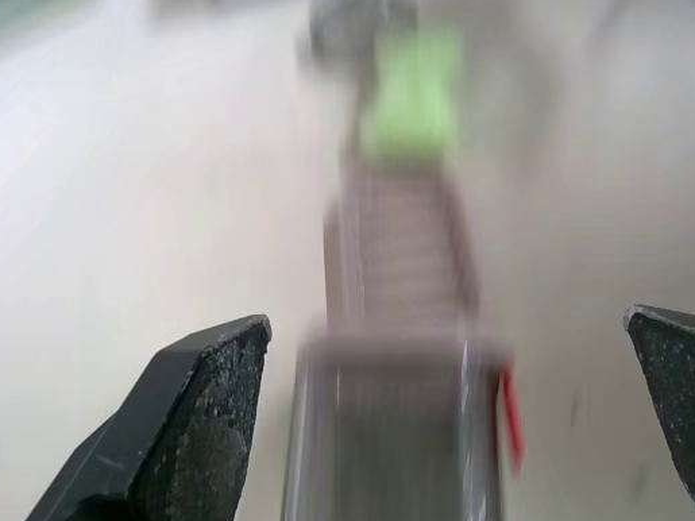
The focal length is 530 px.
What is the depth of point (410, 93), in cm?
29.1
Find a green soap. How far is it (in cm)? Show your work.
Position in the image: (412, 119)
Edges: (377, 91), (454, 95)
Size in the image = √((454 - 377)² + (95 - 91)²) = 77 px
Physical size ≈ 4.3 cm
Depth = focal length × physical size / size in the image = 530 × 4.3 / 77 = 29.6 cm
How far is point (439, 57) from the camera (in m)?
0.307
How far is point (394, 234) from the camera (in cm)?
24.2
